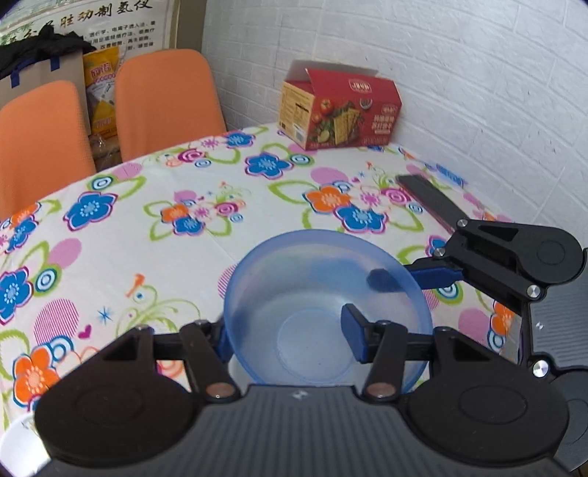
(1) Measure pixel x=305, y=203 to pixel x=115, y=325, straight line. (Unit: m)
Solution: 0.280 m
(2) Looking at this photo, what's the depth of pixel x=463, y=116? (Unit: m)
Solution: 0.453 m
(3) Estimate depth: pixel x=264, y=68. (Unit: m)
Solution: 0.800 m
(4) Next: pixel x=338, y=203 or pixel x=214, y=53, which is closer to the camera?
Solution: pixel x=338, y=203
(5) Which object lies further away from the lens, pixel x=211, y=257 or pixel x=305, y=203?
Solution: pixel x=305, y=203
(6) Please tell me the depth of pixel x=115, y=325 as seen from the camera. (Unit: m)
Solution: 0.200 m
(7) Estimate the real-world distance between pixel x=338, y=203 and pixel x=211, y=257. (Unit: m)
Solution: 0.196 m
